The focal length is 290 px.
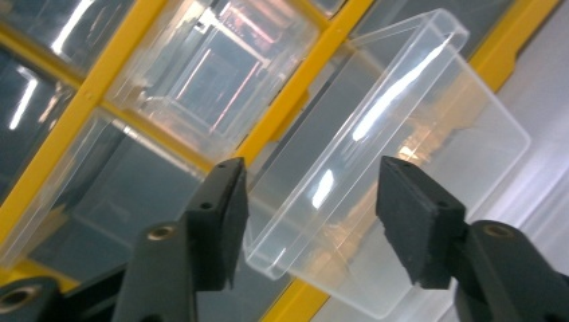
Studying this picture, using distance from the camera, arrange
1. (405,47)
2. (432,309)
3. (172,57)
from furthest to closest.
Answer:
(172,57) → (432,309) → (405,47)

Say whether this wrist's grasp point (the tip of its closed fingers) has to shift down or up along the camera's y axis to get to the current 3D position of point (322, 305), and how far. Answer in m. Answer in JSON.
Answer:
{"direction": "down", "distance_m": 0.102}

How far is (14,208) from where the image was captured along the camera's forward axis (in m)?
0.169

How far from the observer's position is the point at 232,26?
184mm

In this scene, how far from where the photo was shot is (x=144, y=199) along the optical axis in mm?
259

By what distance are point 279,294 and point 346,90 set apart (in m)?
0.163

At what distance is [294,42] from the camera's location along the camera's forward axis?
0.190 metres

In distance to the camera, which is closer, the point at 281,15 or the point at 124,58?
the point at 124,58

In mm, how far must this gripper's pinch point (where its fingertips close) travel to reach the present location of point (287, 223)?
19

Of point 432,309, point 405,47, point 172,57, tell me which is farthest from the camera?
point 172,57

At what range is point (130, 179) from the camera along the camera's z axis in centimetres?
25.8

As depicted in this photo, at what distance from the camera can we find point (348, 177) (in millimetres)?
114

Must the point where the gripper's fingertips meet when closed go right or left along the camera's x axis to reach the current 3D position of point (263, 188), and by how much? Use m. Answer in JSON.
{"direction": "left", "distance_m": 0.024}

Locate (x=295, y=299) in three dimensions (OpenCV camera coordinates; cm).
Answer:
(0.8, 10.3, 21.5)

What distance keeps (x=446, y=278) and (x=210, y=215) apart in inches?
2.19

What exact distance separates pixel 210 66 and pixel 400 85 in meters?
0.126

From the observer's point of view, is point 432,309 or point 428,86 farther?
point 432,309

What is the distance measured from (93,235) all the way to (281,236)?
201 millimetres

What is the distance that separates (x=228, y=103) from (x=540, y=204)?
17.9 cm

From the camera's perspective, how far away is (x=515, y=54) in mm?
207

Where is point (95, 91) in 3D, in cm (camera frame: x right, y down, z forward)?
(-10.8, -4.0, 16.5)

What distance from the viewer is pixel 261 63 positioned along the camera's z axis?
0.191m

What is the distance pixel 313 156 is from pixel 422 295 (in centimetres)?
10.7

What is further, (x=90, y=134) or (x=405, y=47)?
(x=90, y=134)

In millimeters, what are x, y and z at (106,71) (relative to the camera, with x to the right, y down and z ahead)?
(-101, -51, 164)

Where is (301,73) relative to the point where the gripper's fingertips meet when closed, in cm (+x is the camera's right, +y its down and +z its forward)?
(0.1, -6.3, 7.1)

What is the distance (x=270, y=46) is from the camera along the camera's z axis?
189 mm
